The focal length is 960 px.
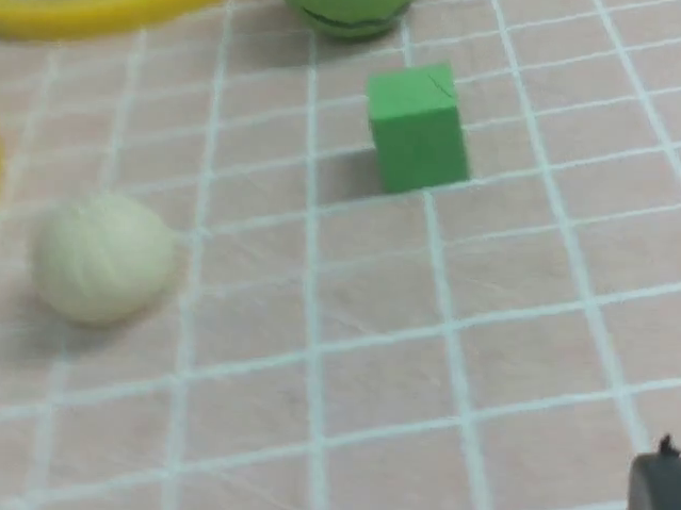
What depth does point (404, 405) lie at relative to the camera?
30.7 cm

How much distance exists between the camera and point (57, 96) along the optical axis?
517 mm

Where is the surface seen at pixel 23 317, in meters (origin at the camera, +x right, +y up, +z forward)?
(-0.124, -0.025, 0.386)

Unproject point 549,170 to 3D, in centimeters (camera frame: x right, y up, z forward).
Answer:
(8.3, 3.3, 38.1)

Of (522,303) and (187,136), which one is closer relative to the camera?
(522,303)

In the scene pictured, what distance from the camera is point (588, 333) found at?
0.31 meters

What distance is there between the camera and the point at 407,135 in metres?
0.38

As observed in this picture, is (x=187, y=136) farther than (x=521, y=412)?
Yes

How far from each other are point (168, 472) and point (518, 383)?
115 millimetres

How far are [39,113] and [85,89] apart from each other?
0.086 feet

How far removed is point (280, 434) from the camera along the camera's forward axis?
1.016 feet

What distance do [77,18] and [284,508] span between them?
1.188ft

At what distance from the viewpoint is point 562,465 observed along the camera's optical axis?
0.902 ft

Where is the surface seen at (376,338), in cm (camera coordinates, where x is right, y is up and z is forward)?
(1.3, -2.9, 33.2)

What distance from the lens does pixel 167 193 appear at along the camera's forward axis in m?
0.43

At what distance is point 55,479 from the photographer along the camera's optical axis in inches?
12.61

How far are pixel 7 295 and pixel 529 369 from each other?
0.713ft

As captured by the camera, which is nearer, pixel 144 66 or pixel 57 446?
pixel 57 446

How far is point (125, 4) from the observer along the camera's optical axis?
549 mm

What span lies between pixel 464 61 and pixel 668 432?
0.775 ft

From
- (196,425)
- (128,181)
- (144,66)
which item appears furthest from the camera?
(144,66)

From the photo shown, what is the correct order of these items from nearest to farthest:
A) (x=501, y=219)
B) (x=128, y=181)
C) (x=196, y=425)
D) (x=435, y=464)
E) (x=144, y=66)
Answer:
(x=435, y=464) < (x=196, y=425) < (x=501, y=219) < (x=128, y=181) < (x=144, y=66)

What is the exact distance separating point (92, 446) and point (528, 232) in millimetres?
171
